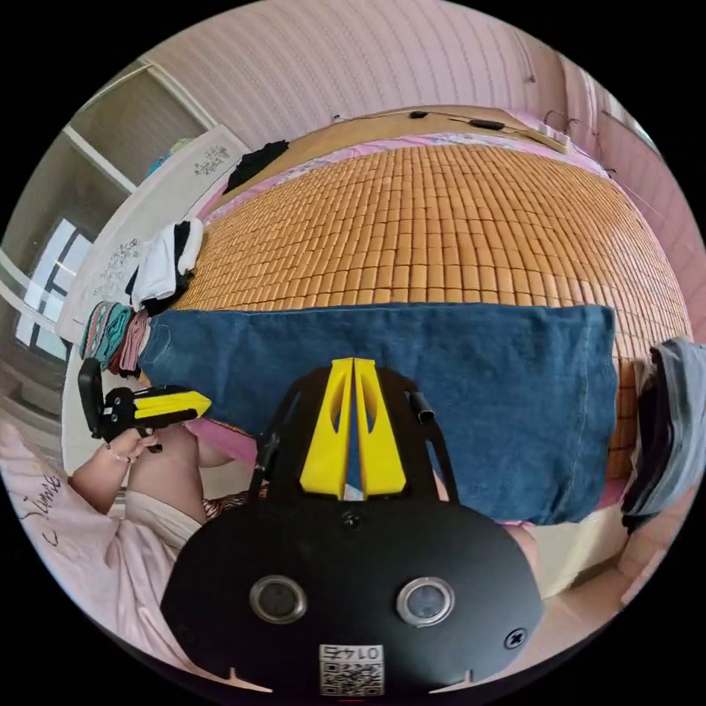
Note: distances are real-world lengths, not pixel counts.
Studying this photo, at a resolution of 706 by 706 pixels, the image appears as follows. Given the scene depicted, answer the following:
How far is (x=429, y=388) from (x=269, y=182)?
1.07 meters

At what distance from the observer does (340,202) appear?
0.40 meters

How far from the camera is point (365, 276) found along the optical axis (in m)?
0.29

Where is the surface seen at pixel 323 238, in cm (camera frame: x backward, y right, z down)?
(-37.2, -6.3, -24.5)

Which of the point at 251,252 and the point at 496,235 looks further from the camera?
the point at 251,252

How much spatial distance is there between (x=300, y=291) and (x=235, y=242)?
1.413 feet

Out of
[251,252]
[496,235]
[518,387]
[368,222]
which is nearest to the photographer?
[518,387]

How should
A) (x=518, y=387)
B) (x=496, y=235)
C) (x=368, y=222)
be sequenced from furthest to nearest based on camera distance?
1. (x=368, y=222)
2. (x=496, y=235)
3. (x=518, y=387)

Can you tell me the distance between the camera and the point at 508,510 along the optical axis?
0.14 m

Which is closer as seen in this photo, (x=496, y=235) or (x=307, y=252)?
(x=496, y=235)

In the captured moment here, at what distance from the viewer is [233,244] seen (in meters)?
0.53

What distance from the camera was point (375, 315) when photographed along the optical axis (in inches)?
9.85

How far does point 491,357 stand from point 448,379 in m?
0.05

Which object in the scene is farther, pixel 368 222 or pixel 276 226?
pixel 276 226

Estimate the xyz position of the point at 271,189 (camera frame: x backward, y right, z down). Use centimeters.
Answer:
(-61.9, -33.2, -68.6)

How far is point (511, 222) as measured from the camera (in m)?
0.24

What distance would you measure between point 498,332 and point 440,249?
0.15 metres

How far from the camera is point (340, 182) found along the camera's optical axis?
43.6 cm

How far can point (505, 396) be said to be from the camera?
17.9 centimetres

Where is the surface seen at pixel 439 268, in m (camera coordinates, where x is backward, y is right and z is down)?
(-0.255, 0.118, -0.128)

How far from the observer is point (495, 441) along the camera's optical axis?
17.1cm

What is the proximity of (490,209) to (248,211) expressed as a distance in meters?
0.79

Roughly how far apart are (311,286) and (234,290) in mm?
240
